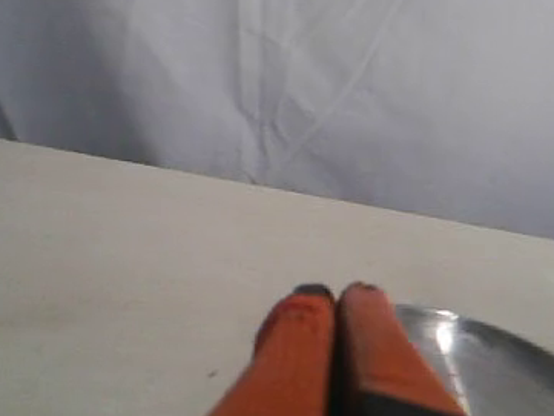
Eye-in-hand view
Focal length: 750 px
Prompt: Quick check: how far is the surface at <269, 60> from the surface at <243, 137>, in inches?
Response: ~3.5 inches

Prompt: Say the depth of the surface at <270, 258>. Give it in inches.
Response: I'd estimate 22.4 inches.

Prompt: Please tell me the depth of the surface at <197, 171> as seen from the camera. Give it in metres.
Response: 0.804 metres from the camera.

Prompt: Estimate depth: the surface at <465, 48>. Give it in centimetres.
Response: Close to 74.0 centimetres.

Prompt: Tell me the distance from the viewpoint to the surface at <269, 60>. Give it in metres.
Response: It's about 0.750 metres away.

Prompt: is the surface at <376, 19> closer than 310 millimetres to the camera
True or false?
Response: False

